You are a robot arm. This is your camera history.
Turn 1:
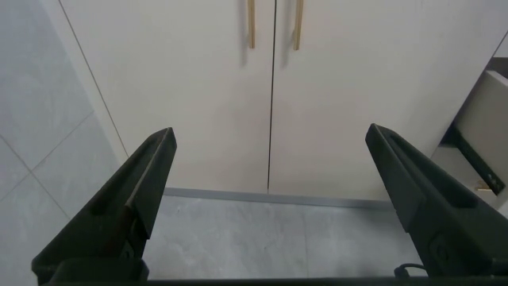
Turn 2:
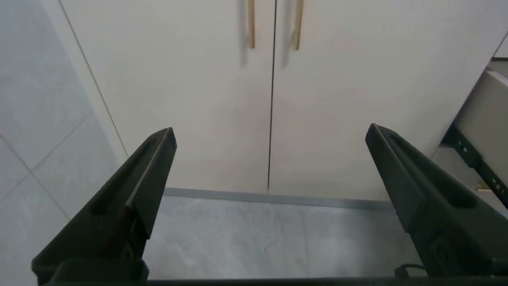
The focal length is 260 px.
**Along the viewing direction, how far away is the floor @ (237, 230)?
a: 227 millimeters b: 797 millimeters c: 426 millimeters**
b

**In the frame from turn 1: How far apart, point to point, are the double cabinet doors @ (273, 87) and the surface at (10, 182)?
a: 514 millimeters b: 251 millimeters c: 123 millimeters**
a

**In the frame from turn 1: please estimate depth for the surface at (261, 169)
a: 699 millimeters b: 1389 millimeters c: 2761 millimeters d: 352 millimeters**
a

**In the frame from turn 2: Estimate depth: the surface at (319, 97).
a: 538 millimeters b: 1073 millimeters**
a

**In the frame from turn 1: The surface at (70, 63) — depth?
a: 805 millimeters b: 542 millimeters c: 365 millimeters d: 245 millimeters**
b

